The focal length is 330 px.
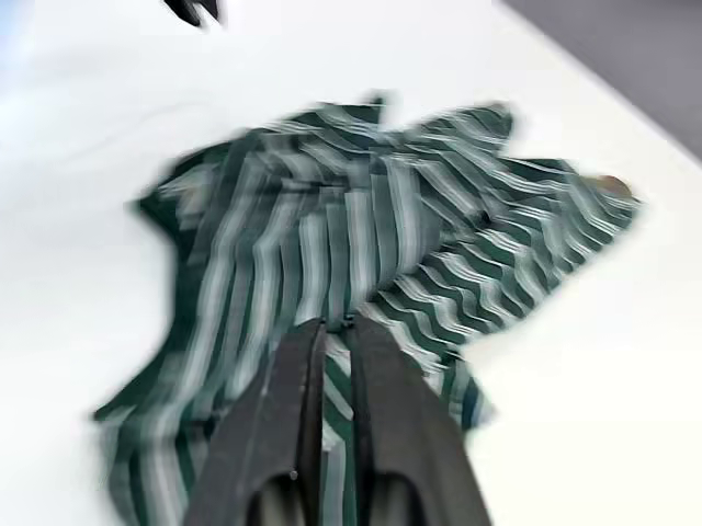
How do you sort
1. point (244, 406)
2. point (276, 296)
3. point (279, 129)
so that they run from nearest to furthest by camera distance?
point (244, 406), point (276, 296), point (279, 129)

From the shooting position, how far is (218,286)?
0.229 meters

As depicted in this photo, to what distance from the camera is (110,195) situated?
10.43 inches

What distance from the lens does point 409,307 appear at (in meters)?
0.231

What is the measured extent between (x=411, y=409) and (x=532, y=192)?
0.983 feet

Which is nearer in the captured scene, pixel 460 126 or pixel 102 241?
pixel 102 241

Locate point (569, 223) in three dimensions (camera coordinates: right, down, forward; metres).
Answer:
(0.188, -0.052, 0.286)

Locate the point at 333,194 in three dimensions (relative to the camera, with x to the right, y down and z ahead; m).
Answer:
(-0.012, -0.071, 0.265)

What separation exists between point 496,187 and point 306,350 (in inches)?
11.04

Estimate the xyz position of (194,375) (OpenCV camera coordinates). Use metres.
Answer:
(-0.091, 0.054, 0.196)

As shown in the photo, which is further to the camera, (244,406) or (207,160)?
(207,160)

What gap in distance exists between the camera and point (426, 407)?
0.061 meters

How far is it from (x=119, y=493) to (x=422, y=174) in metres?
0.293

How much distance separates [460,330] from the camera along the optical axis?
23.2 centimetres

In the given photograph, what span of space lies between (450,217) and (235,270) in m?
0.172

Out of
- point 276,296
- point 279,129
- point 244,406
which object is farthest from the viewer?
point 279,129

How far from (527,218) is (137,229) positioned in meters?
0.309

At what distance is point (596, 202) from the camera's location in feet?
0.993

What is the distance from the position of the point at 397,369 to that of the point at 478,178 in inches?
10.85

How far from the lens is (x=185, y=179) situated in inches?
10.65

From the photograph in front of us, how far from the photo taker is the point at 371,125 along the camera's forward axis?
32.8 centimetres

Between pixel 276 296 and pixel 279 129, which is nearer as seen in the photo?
pixel 276 296

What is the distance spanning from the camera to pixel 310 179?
0.277m
